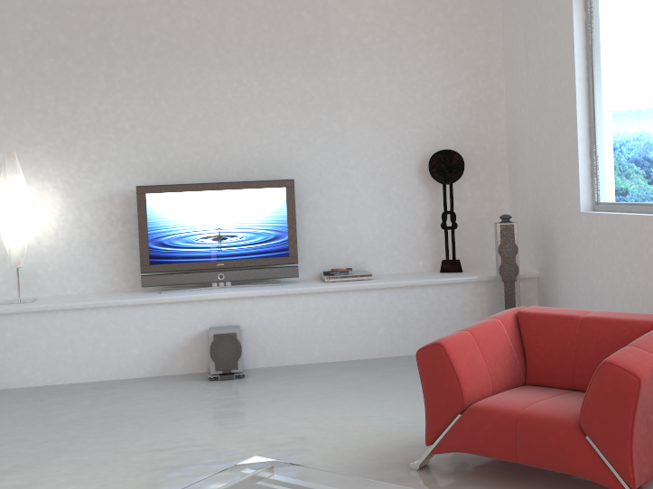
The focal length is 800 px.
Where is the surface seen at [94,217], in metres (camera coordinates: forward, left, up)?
(7.08, 2.03, 0.24)

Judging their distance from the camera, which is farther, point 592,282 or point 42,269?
point 42,269

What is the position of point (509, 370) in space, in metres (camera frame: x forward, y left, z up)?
(4.25, -0.97, -0.67)

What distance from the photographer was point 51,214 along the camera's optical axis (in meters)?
7.03

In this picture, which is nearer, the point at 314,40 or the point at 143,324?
the point at 143,324

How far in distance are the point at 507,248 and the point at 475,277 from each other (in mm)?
438

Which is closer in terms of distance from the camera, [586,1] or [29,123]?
[586,1]

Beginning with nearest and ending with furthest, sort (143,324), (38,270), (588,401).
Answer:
(588,401) < (143,324) < (38,270)

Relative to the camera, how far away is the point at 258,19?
7.17 metres

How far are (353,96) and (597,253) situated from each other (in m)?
2.69

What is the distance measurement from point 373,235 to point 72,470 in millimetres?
3732

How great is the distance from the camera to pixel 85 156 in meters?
7.03

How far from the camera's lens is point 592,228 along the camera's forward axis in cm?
596

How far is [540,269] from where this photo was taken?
697 cm

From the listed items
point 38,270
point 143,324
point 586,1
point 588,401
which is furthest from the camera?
point 38,270

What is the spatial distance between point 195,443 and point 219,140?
10.4 ft

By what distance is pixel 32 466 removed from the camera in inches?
179

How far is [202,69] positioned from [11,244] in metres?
2.20

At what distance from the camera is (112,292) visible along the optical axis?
7.06 meters

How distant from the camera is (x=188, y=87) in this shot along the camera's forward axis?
7.12 meters

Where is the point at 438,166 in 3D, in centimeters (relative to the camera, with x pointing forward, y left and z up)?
(728, -103, 72)

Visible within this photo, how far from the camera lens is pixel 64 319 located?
21.4 feet

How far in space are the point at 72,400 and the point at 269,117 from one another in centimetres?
293
